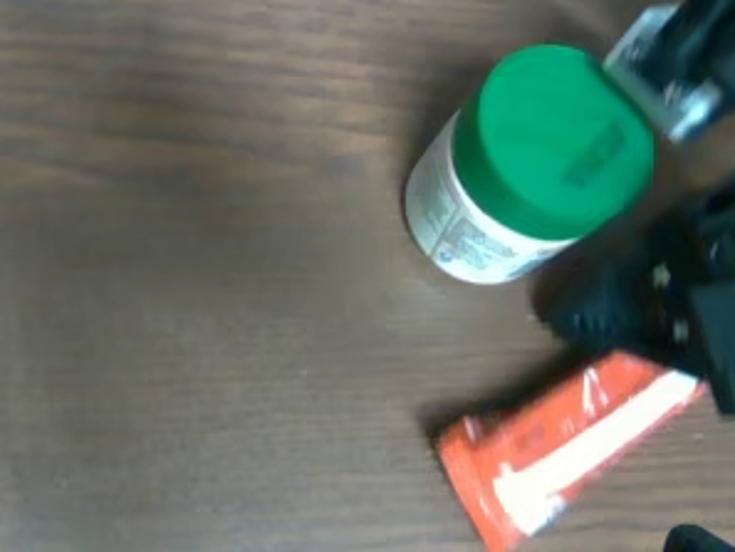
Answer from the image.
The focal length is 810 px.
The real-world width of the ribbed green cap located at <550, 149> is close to 6.3 cm.
